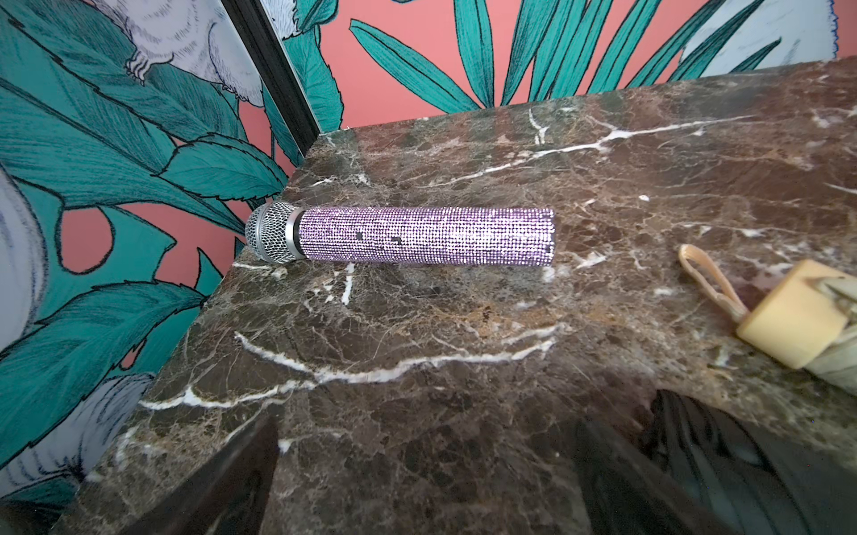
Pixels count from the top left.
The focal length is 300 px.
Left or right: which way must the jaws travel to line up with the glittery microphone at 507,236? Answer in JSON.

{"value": "right"}

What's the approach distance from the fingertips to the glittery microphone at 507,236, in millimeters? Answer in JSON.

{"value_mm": 113}

